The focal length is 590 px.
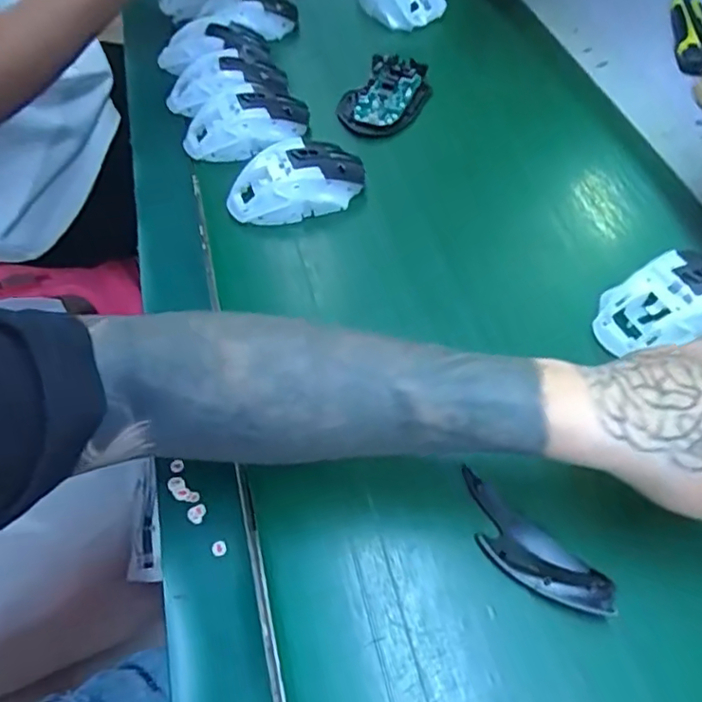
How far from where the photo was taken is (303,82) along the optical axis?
0.668 meters

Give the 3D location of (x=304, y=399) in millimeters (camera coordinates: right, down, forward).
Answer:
(-22, 23, 277)

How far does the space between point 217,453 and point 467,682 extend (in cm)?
17.2

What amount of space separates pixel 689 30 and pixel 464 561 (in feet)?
1.947

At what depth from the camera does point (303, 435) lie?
0.285 metres

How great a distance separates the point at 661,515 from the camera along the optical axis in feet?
1.100

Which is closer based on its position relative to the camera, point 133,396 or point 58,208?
point 133,396

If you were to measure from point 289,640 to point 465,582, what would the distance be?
100 millimetres

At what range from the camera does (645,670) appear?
0.986ft

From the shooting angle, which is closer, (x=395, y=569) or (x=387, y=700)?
(x=387, y=700)

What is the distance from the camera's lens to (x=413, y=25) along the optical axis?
0.643 metres

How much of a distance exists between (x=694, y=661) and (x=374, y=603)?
166 millimetres

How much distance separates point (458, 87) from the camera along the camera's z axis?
58.4 centimetres

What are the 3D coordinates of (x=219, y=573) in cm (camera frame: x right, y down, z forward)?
(-7.5, 12.6, 33.4)

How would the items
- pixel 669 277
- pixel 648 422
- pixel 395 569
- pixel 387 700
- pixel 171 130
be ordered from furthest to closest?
pixel 171 130
pixel 669 277
pixel 395 569
pixel 387 700
pixel 648 422

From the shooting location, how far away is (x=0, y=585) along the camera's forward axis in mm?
555

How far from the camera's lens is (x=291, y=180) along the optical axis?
471 mm

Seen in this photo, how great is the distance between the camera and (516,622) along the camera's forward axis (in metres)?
0.313

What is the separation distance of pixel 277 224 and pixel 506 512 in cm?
28.7

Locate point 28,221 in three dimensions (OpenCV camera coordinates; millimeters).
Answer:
(-412, -166, 751)

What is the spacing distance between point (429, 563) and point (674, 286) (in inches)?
9.81

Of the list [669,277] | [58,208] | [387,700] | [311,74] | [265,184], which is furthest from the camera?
[58,208]

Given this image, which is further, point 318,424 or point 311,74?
point 311,74
